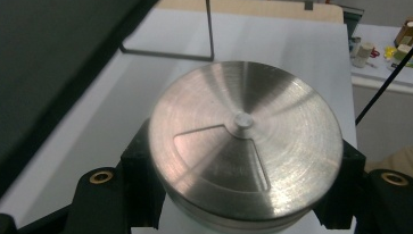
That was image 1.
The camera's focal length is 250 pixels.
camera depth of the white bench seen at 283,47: 46 centimetres
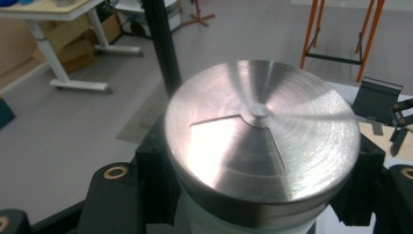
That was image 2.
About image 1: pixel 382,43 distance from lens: 132 centimetres
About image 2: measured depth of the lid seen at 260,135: 7 centimetres
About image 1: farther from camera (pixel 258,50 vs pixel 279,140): pixel 258,50
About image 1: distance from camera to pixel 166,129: 7 centimetres
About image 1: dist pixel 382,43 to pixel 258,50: 124 centimetres
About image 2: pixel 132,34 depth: 270 centimetres
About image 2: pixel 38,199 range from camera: 138 centimetres
